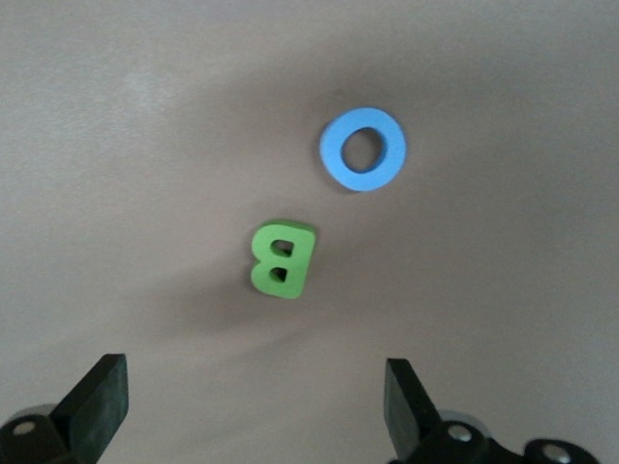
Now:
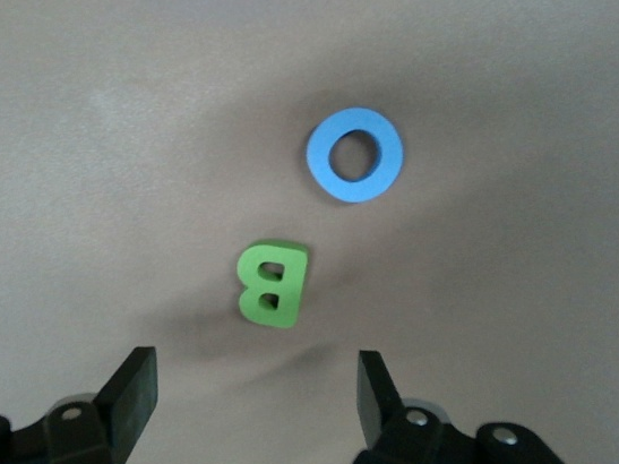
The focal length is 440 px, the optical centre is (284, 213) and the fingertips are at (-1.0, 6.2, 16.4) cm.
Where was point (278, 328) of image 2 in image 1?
[285, 298]
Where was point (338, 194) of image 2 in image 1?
[347, 183]
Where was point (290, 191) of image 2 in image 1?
[302, 178]
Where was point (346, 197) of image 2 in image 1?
[354, 186]
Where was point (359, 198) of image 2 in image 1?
[365, 187]
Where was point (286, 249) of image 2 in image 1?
[297, 229]
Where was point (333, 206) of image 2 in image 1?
[340, 193]
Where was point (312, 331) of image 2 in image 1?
[316, 301]
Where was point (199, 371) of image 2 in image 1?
[208, 339]
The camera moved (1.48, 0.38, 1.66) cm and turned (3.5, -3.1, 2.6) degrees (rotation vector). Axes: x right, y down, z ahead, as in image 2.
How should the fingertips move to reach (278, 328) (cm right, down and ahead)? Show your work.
In image 1: (285, 298)
Lens distortion: small
Corrected for the turn = (285, 298) rotated by (-3.5, 3.1, -2.6) degrees = (314, 326)
Disparity in x = 314 - 278 = 36 px
Pixels from centre = 314 - 284 = 30 px
Depth = (focal length * move right - pixels from centre * move ahead) / disparity = (440 * 1.48 - 30 * 1.66) / 36 = (651.2 - 49.8) / 36 = 601.4 / 36 = 16.7 cm
Right of the camera = (x - centre x) * depth / focal length = (278 - 284) * 16.7 / 440 = -0.2 cm
Down from the camera = (y - centre y) * depth / focal length = (328 - 213) * 16.7 / 440 = 4.4 cm
Offset = (right, down, depth) - fingertips = (-0.2, 4.4, 16.7) - (-1.0, 6.2, 16.4) = (0.8, -1.8, 0.3) cm
Would the fingertips close on that exact spot? maybe
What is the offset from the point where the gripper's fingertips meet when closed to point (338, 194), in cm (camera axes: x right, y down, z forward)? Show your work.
In image 1: (347, 183)
Lens distortion: small
Corrected for the turn = (347, 183) rotated by (-3.5, 3.1, -2.6) degrees = (370, 206)
Disparity in x = 370 - 338 = 32 px
Pixels from centre = 370 - 284 = 86 px
Depth = (focal length * move right - pixels from centre * move ahead) / disparity = (440 * 1.48 - 86 * 1.66) / 32 = (651.2 - 142.76) / 32 = 508.44 / 32 = 15.9 cm
Right of the camera = (x - centre x) * depth / focal length = (338 - 284) * 15.9 / 440 = 2.0 cm
Down from the camera = (y - centre y) * depth / focal length = (194 - 213) * 15.9 / 440 = -0.7 cm
Offset = (right, down, depth) - fingertips = (2.0, -0.7, 15.9) - (-1.0, 6.2, 16.4) = (3.0, -6.9, -0.5) cm
Would the fingertips close on that exact spot? no
